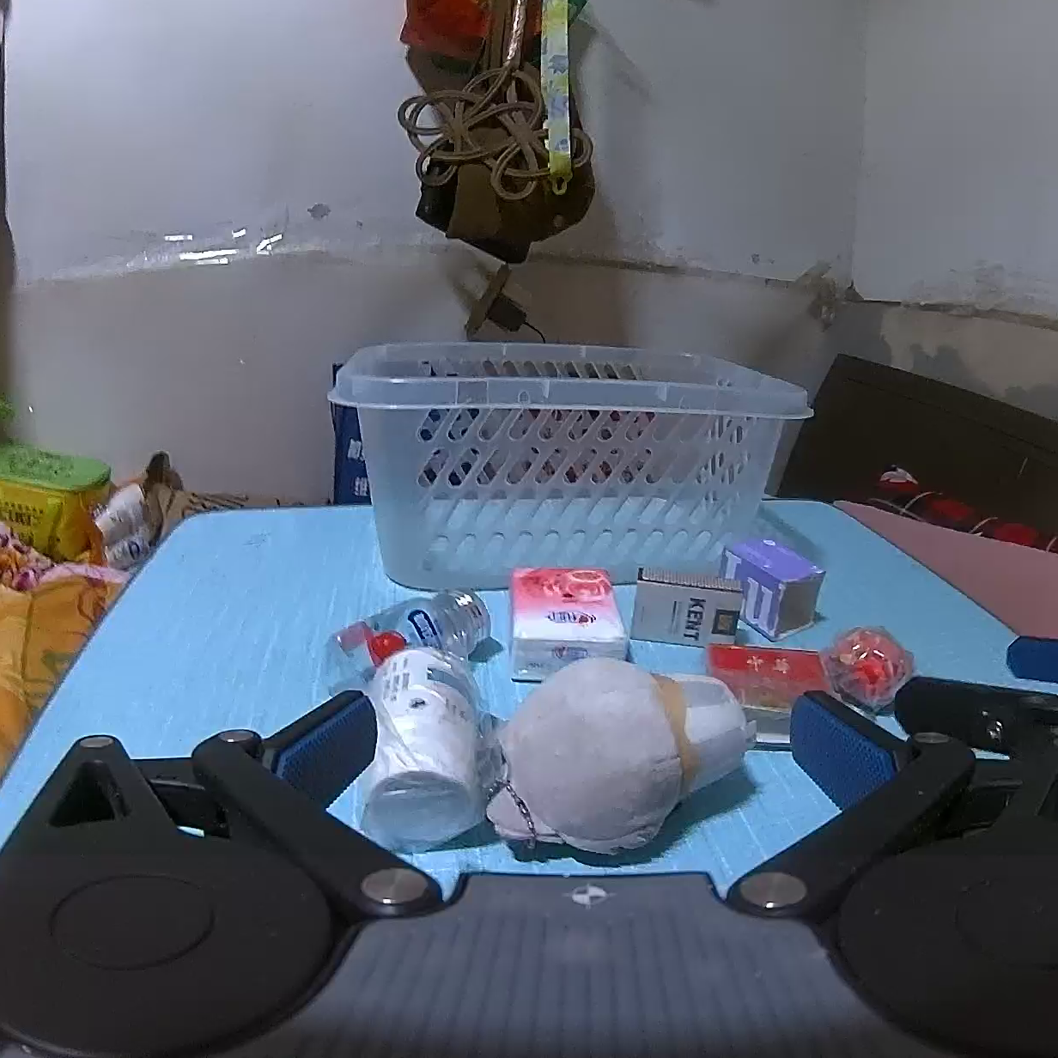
Q: To reach where the white wrapped bottle sits, must the purple box seen at column 770, row 586 move closer to the camera or farther from the camera?
A: closer
Q: Would a person carrying the grey plush toy over to the white wrapped bottle have to move it toward the right or the left side of the photo?
A: left
Q: So to get the grey plush toy to the pink tissue pack, are we moving it closer to the camera or farther from the camera?
A: farther
Q: To be placed on the yellow-green tin seen at column 38, row 501, does the red box seen at column 768, row 672 have to go down or up in the frame?
A: up
Q: Toward the red box seen at column 768, row 672, how far does the white wrapped bottle seen at column 419, row 740 need to go in each camera direction: left/right, up/down, forward/back? Use cm.
A: right: 13.9 centimeters, up: 0.7 centimeters, forward: 7.9 centimeters
Q: If the robot picked up the purple box seen at column 770, row 586, would it need to carry it left or right to reach the grey plush toy?
A: left
Q: When the pink board seen at column 1003, row 568 is the comparison point, does the Kent box seen at column 682, row 617 sit closer to the camera or farther from it?
A: closer
Q: one word, left or right: which side of the Kent box seen at column 682, row 617 is the red ball on in the picture?
A: right
